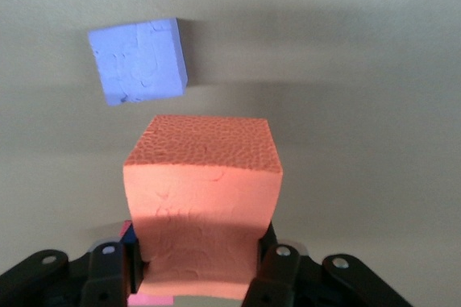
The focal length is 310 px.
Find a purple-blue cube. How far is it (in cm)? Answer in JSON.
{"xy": [139, 56], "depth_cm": 23.5}
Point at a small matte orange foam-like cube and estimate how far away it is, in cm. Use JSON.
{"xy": [203, 174], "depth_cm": 11.5}
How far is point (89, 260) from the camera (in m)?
0.113
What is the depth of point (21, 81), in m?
0.294
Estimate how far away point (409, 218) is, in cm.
36.9
